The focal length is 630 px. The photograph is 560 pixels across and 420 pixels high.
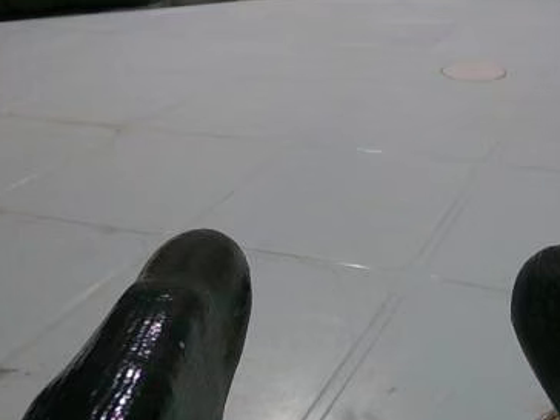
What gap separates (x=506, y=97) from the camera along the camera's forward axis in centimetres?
42.3

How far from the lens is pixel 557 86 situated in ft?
1.429

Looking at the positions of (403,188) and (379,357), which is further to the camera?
(403,188)

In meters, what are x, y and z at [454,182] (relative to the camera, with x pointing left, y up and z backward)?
(-0.089, 0.014, -0.314)

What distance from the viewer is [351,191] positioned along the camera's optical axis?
0.315m

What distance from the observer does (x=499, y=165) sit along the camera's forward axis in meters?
0.327

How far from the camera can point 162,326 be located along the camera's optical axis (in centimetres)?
7.2

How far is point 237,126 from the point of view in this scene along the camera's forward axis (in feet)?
1.342

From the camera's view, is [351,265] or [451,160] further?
[451,160]

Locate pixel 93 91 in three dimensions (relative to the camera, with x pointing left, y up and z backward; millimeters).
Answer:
(143, 91, -502)

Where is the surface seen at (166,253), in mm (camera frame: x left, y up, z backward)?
(17, -6, -97)

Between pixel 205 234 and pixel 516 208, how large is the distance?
0.718 feet

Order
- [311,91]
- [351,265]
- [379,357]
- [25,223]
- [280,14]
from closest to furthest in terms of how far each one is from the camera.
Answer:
[379,357], [351,265], [25,223], [311,91], [280,14]

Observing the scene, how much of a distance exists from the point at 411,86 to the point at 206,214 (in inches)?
8.75

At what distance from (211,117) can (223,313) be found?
349 mm

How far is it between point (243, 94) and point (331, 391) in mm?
311

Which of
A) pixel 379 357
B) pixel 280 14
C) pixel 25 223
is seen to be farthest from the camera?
pixel 280 14

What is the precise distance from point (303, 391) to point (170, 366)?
0.136 m

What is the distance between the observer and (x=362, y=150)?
360 millimetres

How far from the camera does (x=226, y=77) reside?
0.510 meters

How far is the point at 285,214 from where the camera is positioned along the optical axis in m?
0.298

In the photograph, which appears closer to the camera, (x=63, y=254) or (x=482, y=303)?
(x=482, y=303)

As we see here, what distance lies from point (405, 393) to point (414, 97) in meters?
0.286
